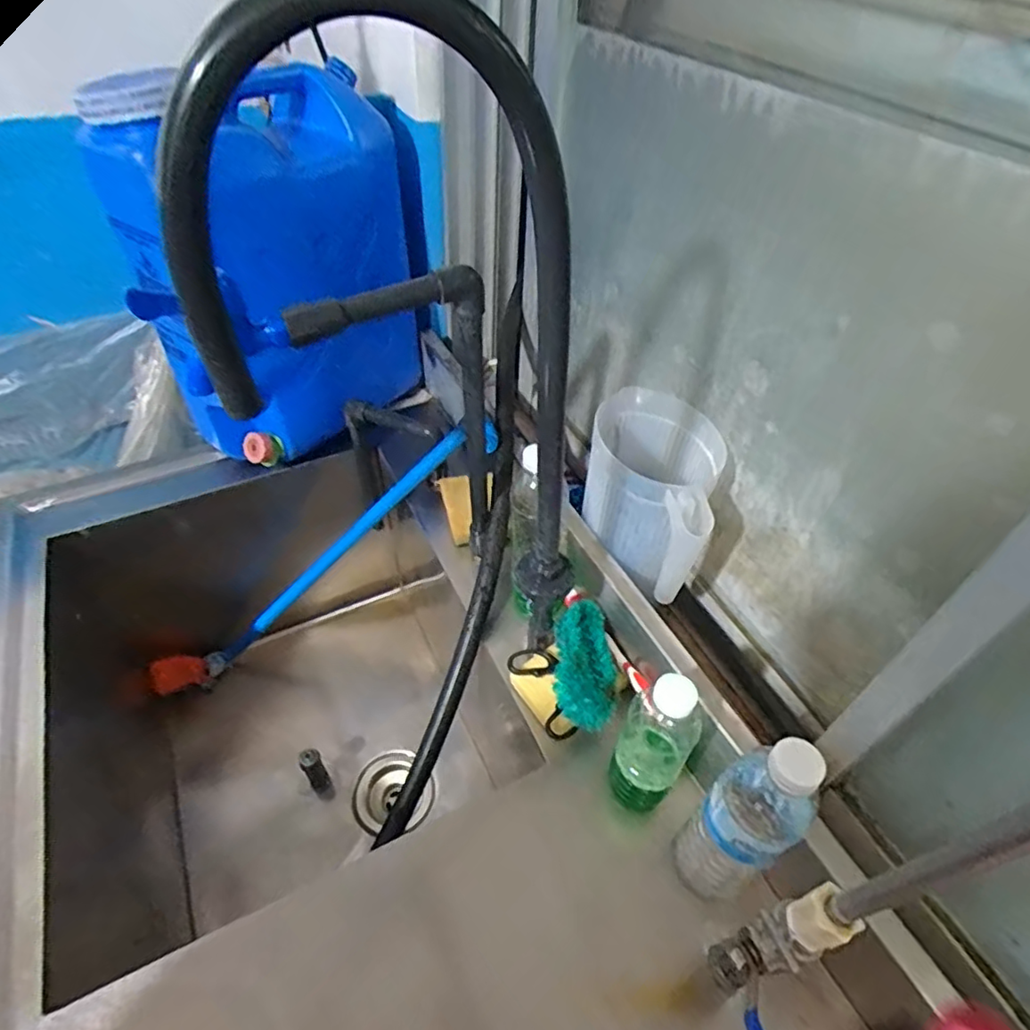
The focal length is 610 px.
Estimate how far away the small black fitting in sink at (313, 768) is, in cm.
89.2
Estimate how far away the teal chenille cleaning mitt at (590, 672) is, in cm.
60.1
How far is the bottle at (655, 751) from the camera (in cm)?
51.9
